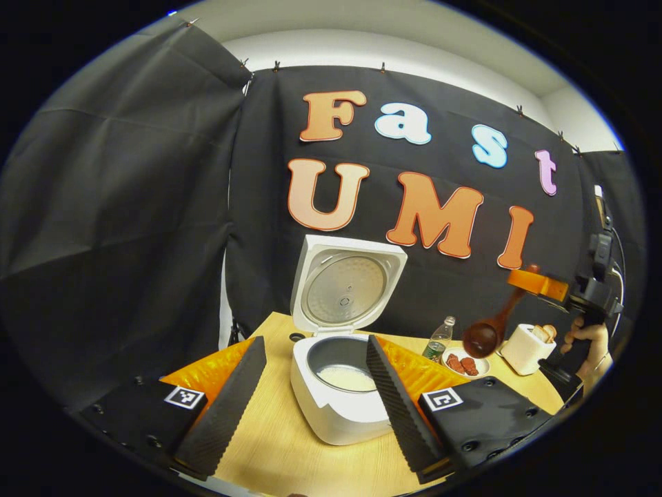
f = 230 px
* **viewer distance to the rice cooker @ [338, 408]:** 23.7 cm.
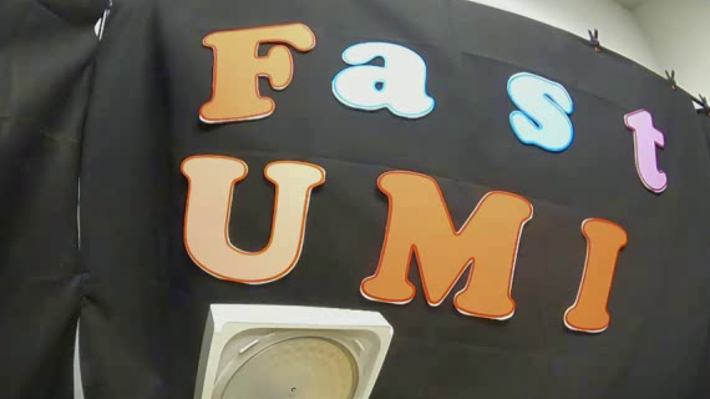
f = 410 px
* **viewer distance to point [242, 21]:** 92.9 cm.
